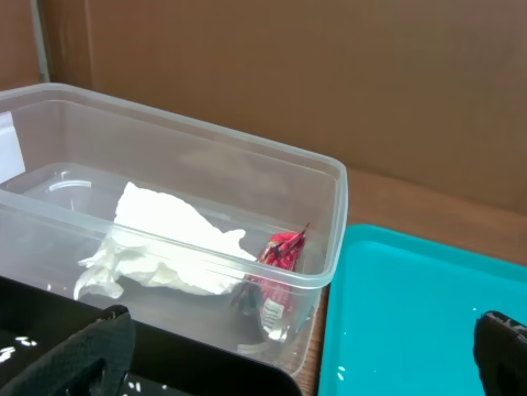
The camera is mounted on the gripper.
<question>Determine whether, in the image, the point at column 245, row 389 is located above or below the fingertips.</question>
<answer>The point at column 245, row 389 appears below the fingertips in the image.</answer>
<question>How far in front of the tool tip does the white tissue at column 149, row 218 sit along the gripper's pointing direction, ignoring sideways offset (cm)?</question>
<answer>20.2 centimeters forward.</answer>
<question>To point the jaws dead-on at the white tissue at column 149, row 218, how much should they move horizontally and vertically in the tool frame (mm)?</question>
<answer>Move the gripper 137 millimeters to the left and 80 millimeters down.</answer>
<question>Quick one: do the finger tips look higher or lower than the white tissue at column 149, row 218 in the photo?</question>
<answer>The finger tips are lower in the photo.</answer>
